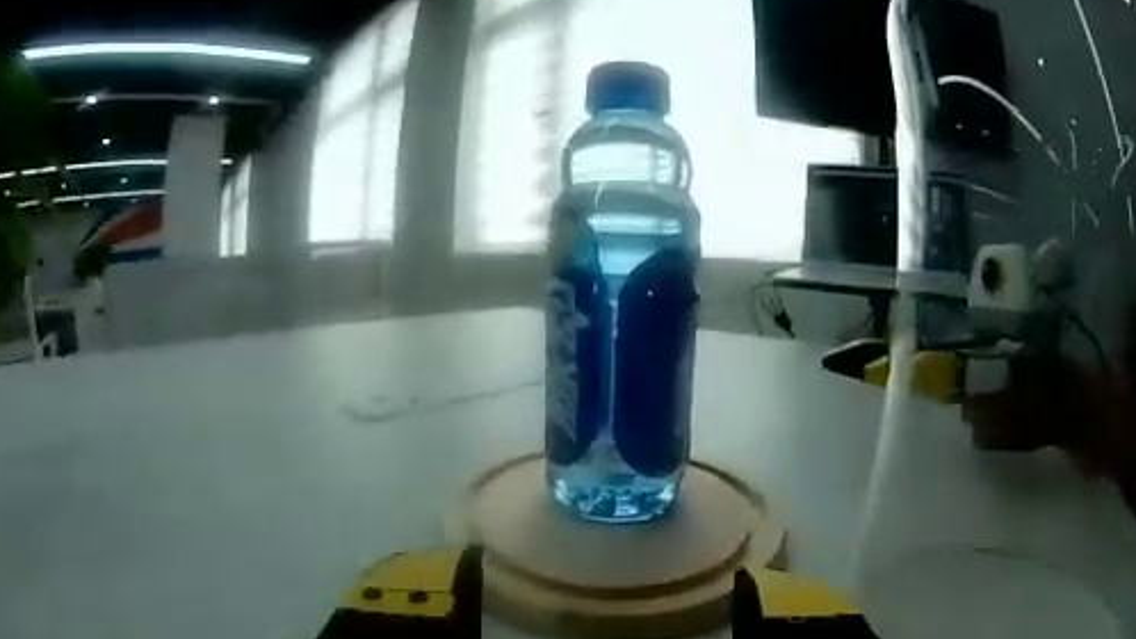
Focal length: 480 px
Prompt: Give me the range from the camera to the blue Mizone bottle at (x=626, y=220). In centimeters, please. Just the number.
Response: 18.8

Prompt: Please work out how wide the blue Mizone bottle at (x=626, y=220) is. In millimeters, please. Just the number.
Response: 64

